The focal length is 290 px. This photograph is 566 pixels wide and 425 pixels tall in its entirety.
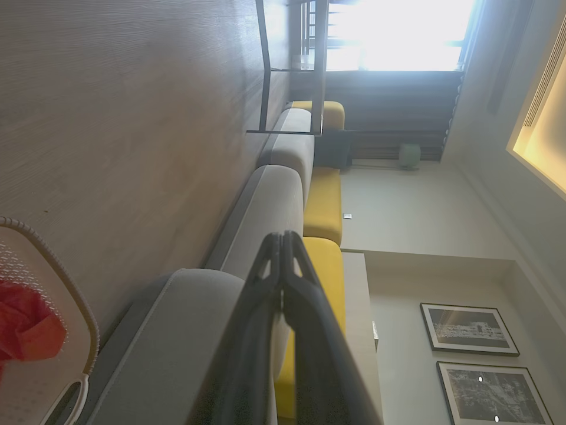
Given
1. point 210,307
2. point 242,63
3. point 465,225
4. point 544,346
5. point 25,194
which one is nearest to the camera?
point 25,194

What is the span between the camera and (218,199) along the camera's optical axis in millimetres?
1392

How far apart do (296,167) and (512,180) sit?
2753 mm

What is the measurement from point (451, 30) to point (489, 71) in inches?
27.31

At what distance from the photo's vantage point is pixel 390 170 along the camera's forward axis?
4.06 metres

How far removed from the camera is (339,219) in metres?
2.48

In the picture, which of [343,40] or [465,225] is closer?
[465,225]

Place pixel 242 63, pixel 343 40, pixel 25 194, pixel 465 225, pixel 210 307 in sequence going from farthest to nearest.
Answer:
pixel 343 40
pixel 465 225
pixel 242 63
pixel 210 307
pixel 25 194

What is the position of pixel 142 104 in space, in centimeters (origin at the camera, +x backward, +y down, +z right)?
(-79.1, -30.0, -38.9)

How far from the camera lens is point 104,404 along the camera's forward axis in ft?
1.69

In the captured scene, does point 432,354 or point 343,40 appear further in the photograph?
point 343,40

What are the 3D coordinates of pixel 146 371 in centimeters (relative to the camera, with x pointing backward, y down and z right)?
(-56.5, 30.8, -26.5)

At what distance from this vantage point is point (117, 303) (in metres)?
0.73

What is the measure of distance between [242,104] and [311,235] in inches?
45.04

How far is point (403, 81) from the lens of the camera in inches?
144.93

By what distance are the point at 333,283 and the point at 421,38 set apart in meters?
3.39

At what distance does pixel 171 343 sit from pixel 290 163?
1620 mm

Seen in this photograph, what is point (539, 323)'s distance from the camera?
2288 mm

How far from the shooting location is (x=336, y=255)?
2.12 m

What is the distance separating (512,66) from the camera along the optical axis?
3189 mm

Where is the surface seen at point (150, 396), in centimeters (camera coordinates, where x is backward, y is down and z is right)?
(-52.9, 33.4, -24.2)

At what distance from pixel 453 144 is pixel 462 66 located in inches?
40.09

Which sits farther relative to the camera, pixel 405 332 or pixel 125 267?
pixel 405 332
